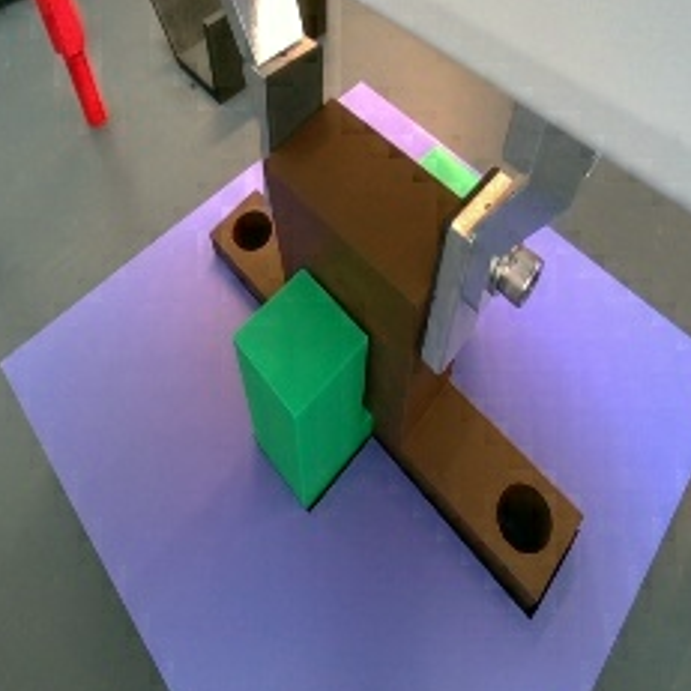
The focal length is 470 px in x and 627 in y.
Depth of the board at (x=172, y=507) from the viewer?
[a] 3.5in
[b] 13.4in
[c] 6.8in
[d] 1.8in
c

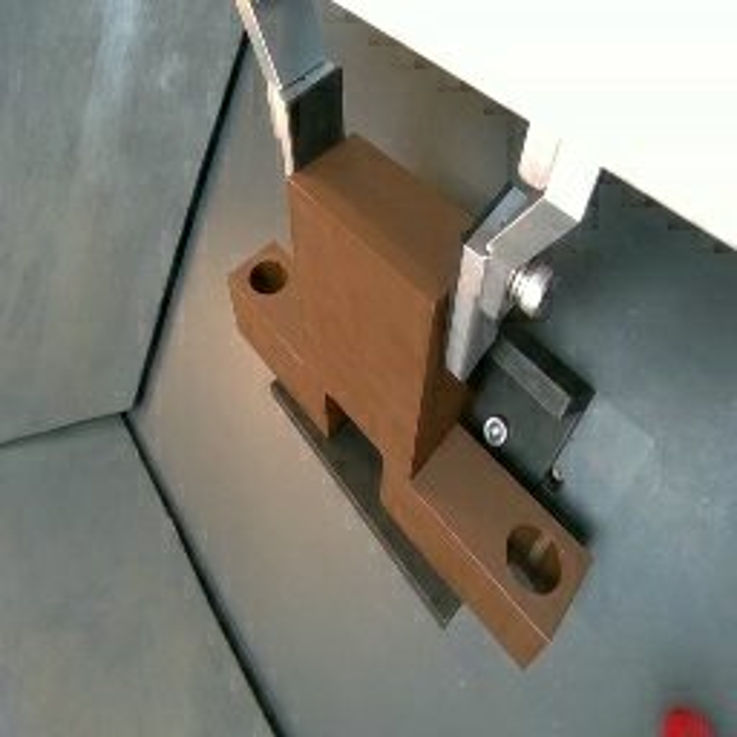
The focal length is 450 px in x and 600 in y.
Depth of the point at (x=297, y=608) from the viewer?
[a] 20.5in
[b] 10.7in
b

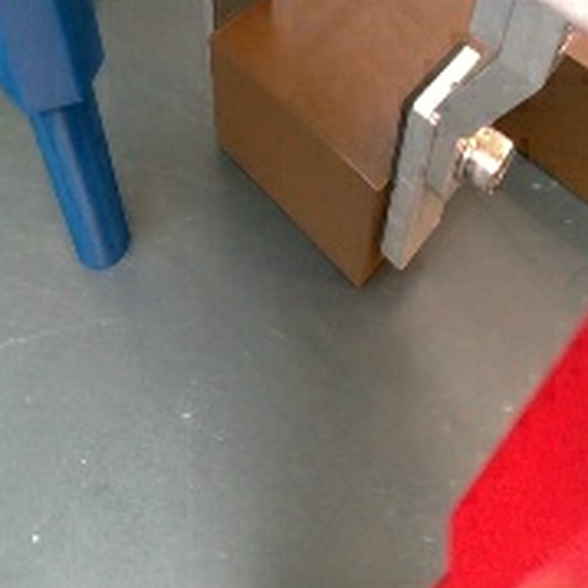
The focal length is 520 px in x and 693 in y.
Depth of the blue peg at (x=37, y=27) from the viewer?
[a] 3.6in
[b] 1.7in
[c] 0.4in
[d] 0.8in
a

